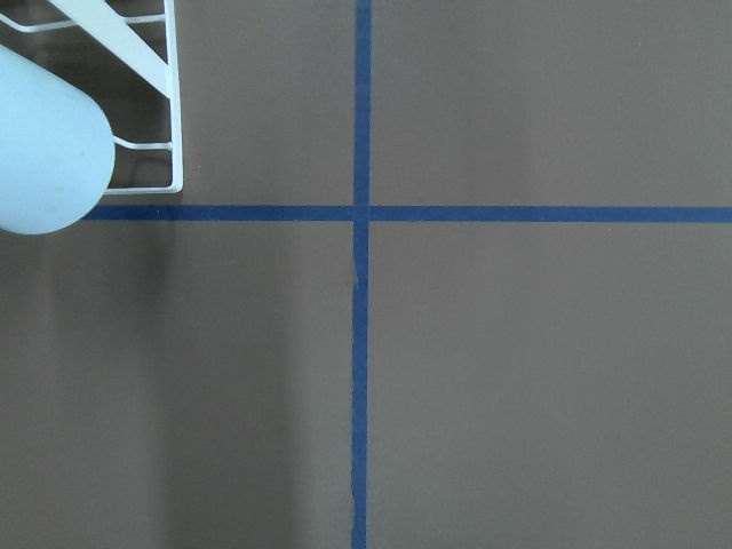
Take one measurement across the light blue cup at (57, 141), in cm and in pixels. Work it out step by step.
Real size ≈ 6.7 cm
Endpoints: (57, 77), (57, 229)
Size in pixels = 229 - 77 = 152 px
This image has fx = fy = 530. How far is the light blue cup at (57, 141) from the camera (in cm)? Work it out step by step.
Distance from the camera = focal length × real size / size in pixels = 530 × 6.7 / 152 = 23.4 cm
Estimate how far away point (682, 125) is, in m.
0.33
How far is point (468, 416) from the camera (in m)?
0.34
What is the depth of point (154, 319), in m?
0.34
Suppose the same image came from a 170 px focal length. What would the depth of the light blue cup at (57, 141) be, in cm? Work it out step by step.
Distance from the camera = focal length × real size / size in pixels = 170 × 6.7 / 152 = 7.5 cm
